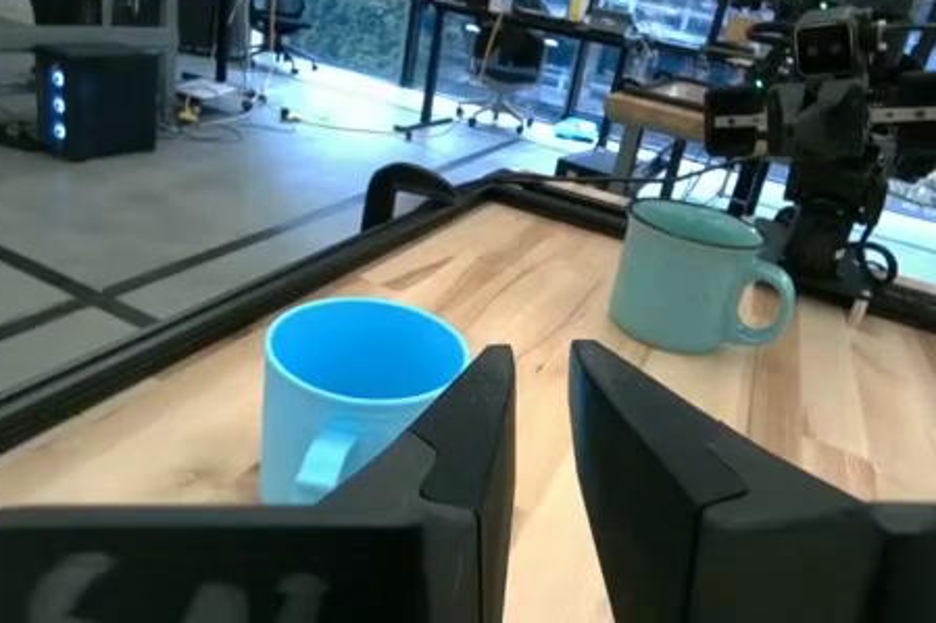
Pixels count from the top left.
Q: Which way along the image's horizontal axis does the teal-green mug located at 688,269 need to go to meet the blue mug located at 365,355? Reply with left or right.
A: left
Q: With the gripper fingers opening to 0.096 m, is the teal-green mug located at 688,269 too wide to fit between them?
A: yes
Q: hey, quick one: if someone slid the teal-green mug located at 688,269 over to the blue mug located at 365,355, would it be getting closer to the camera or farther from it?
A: closer
